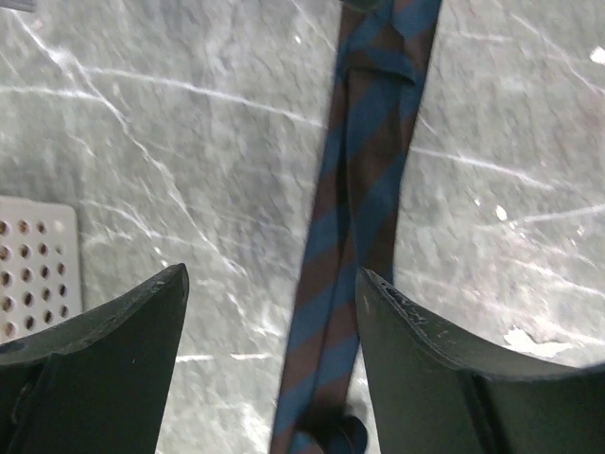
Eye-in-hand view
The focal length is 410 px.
### Would you say the fabric at (385,35) is less than 0.1 metres from the gripper's fingertips? (Y/N)
N.

